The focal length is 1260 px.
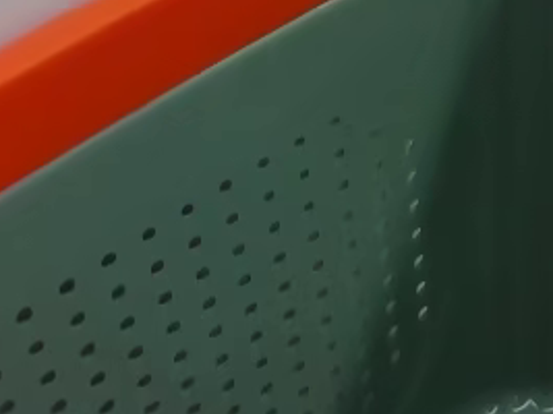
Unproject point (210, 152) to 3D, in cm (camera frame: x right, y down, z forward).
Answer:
(-1.4, -1.1, 25.8)

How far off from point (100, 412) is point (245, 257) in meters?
0.046

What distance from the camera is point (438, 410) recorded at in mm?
379

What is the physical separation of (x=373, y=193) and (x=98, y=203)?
0.269ft

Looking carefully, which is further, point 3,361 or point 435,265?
point 435,265

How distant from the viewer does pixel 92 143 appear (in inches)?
9.26

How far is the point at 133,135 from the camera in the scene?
241mm

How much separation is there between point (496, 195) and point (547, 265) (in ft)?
0.095

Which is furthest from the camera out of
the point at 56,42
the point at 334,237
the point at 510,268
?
the point at 510,268

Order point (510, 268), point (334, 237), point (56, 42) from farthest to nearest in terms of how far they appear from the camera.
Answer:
point (510, 268) > point (334, 237) > point (56, 42)

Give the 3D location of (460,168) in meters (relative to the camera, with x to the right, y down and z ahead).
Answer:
(0.046, -0.010, 0.318)

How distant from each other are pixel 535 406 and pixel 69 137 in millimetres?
205

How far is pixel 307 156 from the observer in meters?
0.279

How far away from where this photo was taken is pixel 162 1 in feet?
0.754

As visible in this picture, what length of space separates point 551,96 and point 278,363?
0.093 metres

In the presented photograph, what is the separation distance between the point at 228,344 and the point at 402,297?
60 mm

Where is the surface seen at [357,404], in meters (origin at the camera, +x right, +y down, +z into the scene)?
(0.022, 0.054, 0.351)

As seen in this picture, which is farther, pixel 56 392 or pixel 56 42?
pixel 56 392

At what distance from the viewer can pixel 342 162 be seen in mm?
288

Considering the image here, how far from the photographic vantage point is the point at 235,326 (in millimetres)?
295

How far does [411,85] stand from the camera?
0.288 meters

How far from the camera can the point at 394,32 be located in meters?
0.274

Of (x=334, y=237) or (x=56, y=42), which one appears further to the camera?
(x=334, y=237)
